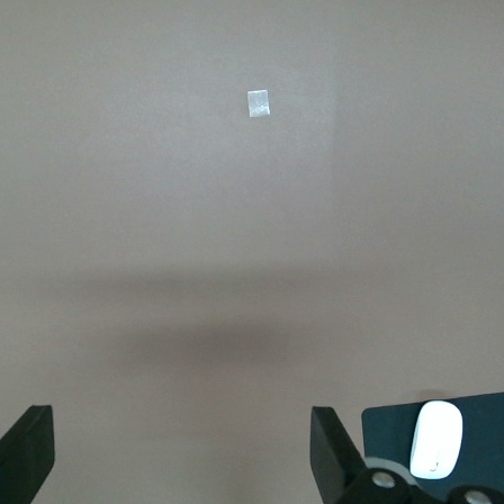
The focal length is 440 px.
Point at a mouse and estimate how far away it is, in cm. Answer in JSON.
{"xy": [438, 430], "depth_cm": 56.2}
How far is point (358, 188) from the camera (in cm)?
53.4
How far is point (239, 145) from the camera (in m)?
0.529
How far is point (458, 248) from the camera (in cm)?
54.3
